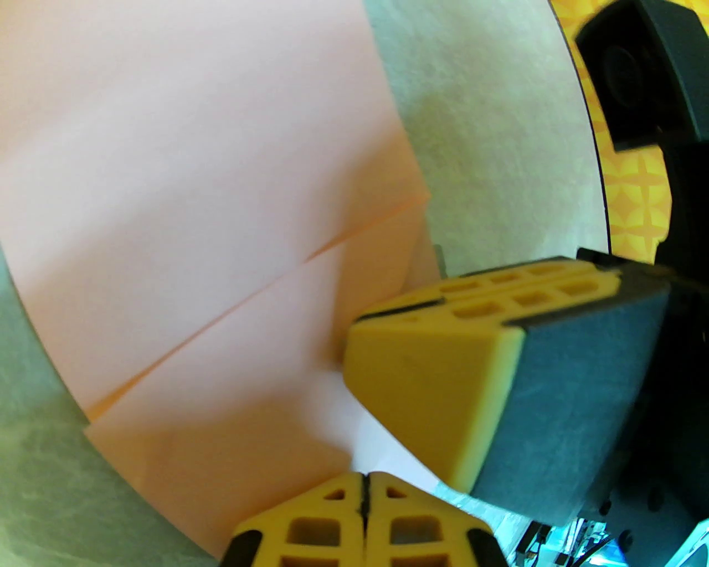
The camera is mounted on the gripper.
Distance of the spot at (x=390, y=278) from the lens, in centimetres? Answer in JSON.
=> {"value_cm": 9.6}
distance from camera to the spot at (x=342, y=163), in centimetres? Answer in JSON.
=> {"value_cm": 8.2}
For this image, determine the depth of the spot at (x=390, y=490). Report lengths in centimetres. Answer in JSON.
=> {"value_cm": 7.7}
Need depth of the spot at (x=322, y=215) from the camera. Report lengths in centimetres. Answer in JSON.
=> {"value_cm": 8.0}
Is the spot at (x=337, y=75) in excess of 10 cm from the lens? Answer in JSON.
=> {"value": false}
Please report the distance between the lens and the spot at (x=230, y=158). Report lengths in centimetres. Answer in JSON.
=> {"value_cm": 6.4}
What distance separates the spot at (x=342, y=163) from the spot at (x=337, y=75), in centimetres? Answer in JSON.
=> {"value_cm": 2.3}
